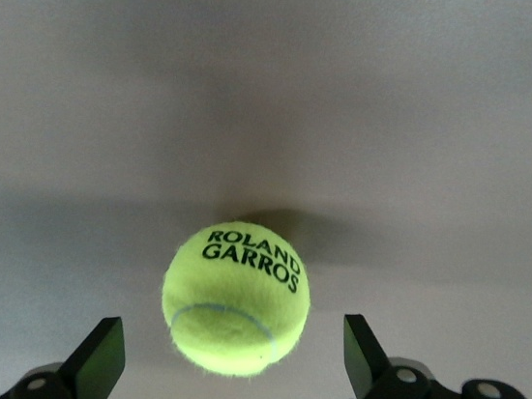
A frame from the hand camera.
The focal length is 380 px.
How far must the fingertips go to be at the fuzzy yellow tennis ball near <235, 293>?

approximately 0.027 meters

